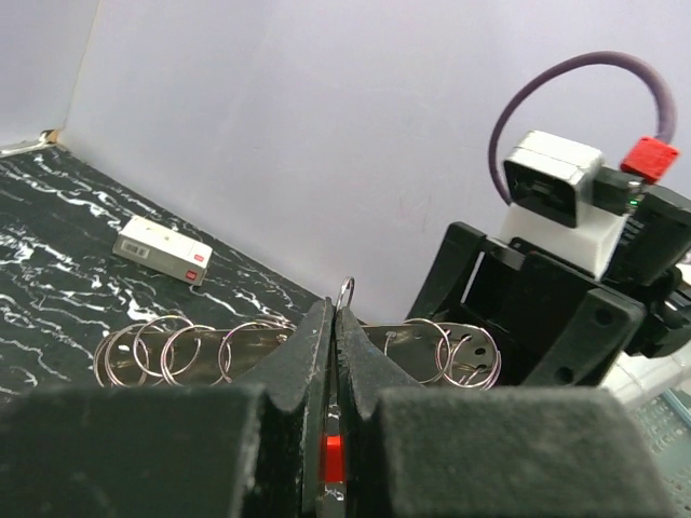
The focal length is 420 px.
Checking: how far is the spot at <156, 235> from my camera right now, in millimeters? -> About 545 mm
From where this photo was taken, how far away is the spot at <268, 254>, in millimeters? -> About 733 mm
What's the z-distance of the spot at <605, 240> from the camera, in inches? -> About 8.4 in
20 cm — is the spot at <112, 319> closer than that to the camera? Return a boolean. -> False
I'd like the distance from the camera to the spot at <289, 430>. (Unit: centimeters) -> About 4.4 cm
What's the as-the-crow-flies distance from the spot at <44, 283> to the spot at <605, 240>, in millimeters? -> About 496 mm
